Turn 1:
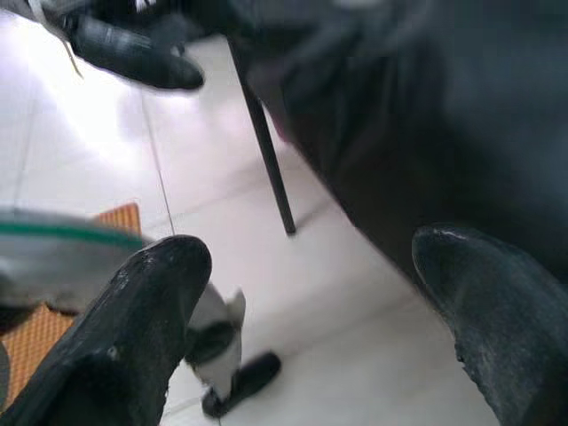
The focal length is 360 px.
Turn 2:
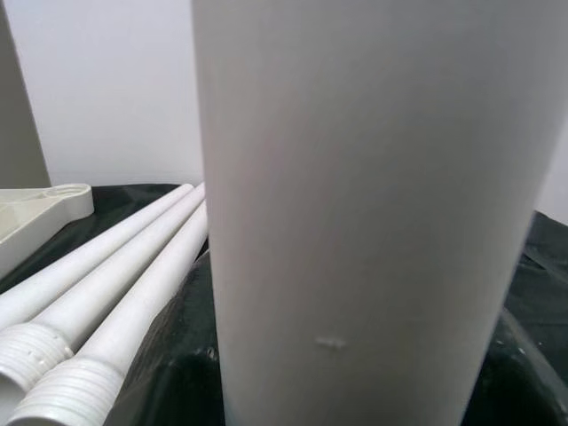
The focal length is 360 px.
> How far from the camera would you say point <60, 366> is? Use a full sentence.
The distance from the camera to point <60, 366> is 17.0 cm.
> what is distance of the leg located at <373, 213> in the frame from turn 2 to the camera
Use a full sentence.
From the look of it, the leg located at <373, 213> in the frame from turn 2 is 4.6 cm from the camera.
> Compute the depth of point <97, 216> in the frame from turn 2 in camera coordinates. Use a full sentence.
Point <97, 216> in the frame from turn 2 is at a depth of 45.5 cm.
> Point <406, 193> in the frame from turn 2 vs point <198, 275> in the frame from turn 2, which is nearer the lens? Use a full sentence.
Between point <198, 275> in the frame from turn 2 and point <406, 193> in the frame from turn 2, the nearer to the camera turns out to be point <406, 193> in the frame from turn 2.
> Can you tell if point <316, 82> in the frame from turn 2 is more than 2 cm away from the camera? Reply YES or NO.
YES
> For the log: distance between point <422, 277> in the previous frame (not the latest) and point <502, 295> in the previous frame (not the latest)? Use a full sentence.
As the crow flies, point <422, 277> in the previous frame (not the latest) to point <502, 295> in the previous frame (not the latest) is 3.3 cm.
